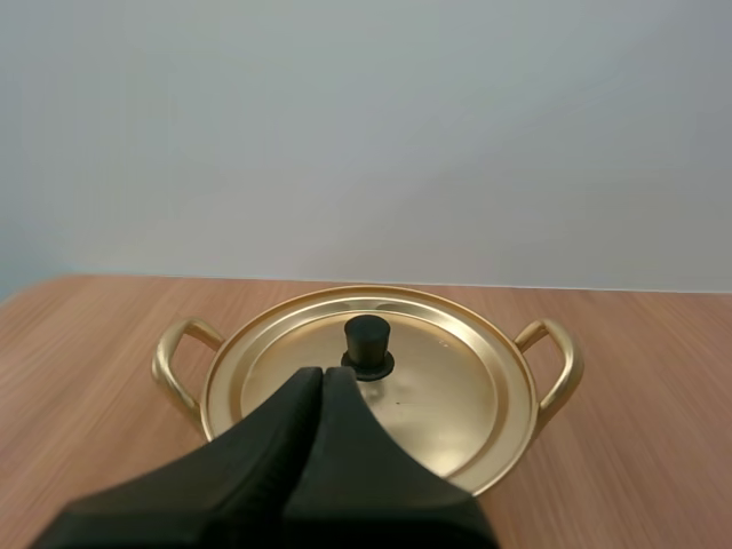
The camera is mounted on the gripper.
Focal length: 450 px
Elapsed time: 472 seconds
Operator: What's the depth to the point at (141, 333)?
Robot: 36.9 cm
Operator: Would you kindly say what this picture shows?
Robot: The picture shows a dark gripper in front of a lidded, gold-coloured pot on a wooden table.
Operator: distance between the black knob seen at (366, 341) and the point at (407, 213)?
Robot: 21.3 cm
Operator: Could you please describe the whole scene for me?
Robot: A gold-coloured pot with a matching lid, a black knob and two looped side handles sits on a wooden table. Behind the table is a plain, pale wall. Dark gripper fingers reach in from the bottom of the view, partly covering the lid.
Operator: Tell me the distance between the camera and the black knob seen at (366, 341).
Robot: 21.4 cm
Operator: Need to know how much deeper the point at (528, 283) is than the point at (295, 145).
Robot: 6.8 cm
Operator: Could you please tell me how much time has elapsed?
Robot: The elapsed time is 472 seconds.
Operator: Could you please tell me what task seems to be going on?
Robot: Possibly reaching for the pot's lid
